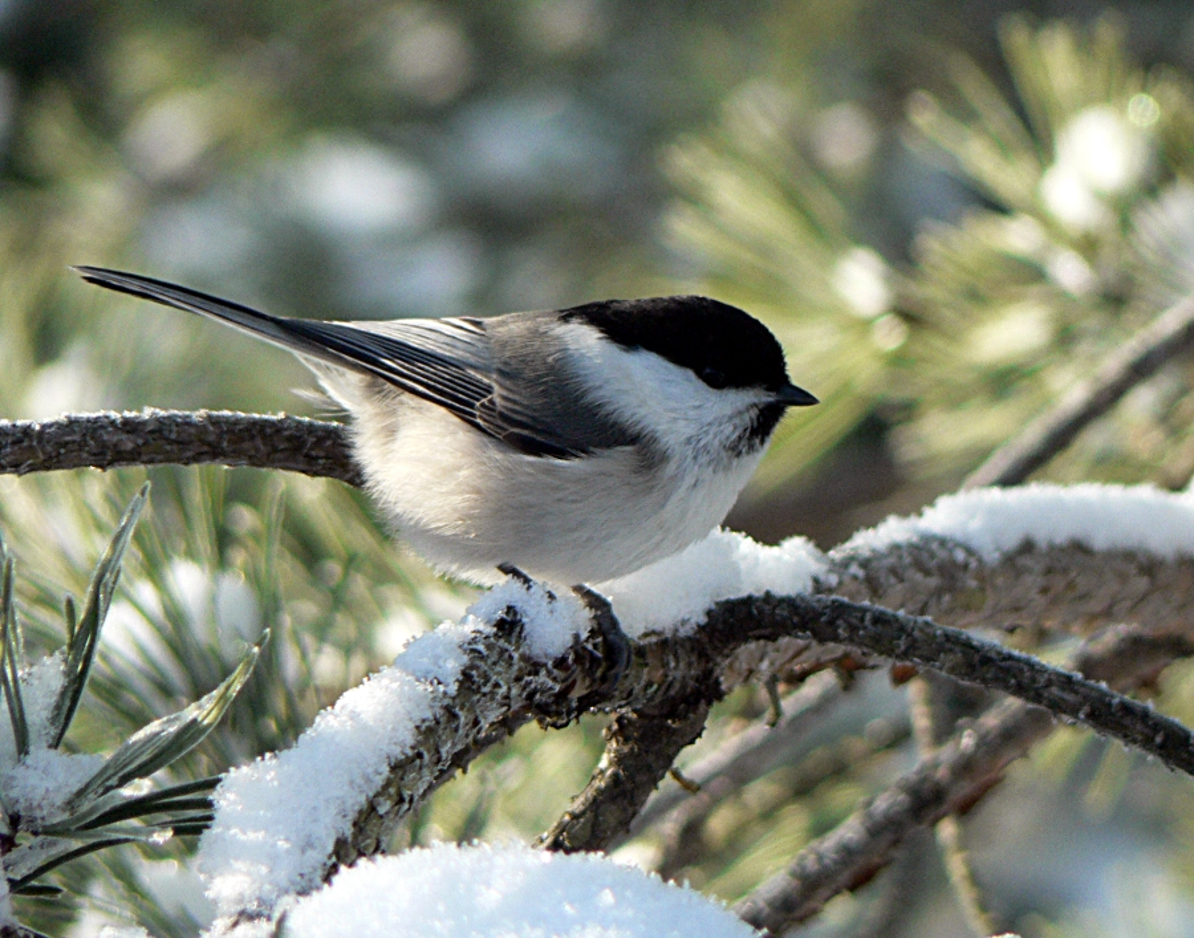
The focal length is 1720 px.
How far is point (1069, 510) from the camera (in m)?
0.246
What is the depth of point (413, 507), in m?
0.266
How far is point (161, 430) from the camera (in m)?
0.200
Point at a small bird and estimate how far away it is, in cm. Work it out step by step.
Position in the image: (543, 421)
Endpoints: (81, 272), (766, 447)
Size in pixels = sqrt((766 - 81)^2 + (447 - 272)^2) = 707 px
Real size: about 11.2 cm
Distance = focal length * real size / size in pixels = 1720 * 11.2 / 707 = 27.2 cm
